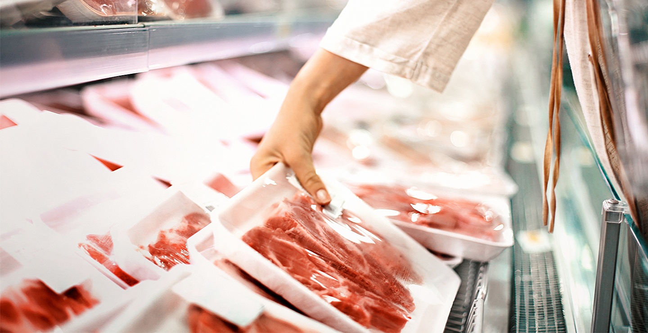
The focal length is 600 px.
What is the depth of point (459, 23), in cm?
64.0
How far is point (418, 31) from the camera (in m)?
0.64
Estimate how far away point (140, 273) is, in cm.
51.2
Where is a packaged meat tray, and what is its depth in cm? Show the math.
Pixel: (444, 218)
Opposite edges: (350, 188), (512, 237)
Size in the image = sqrt((512 - 350)**2 + (237 - 188)**2) = 169 px
Physical size ~ 21.0 cm
Distance from the camera = focal length * physical size / size in the image = 600 * 21.0 / 169 = 74.6 cm
